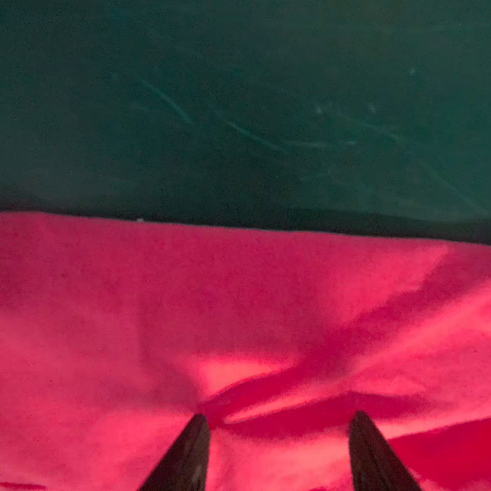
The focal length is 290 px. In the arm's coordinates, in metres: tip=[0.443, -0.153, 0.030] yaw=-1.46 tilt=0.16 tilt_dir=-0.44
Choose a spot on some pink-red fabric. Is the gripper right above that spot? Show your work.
Pink-red fabric: pixel (61, 332)
Going straight down, the gripper lands at: (276, 407)
Error right in the picture ≈ -0.065 m
Error up in the picture ≈ 0.029 m
Picture right, in the arm's axes = (cos(yaw), sin(yaw)) = (cos(-1.46), sin(-1.46)) = (0.111, -0.994)
Picture up, in the arm's axes = (-sin(yaw), cos(yaw)) = (0.994, 0.111)
Move = error right × picture right + error up × picture up = -0.065 × (0.111, -0.994) + 0.029 × (0.994, 0.111) = (0.022, 0.068) m
Goal = tip + move = (0.443, -0.153) + (0.022, 0.068) = (0.465, -0.085) m
Length of the move = √(0.022² + 0.068²) = 0.071 m
Lined up (within 0.02 m)? 0.071 ≥ 0.02, so no
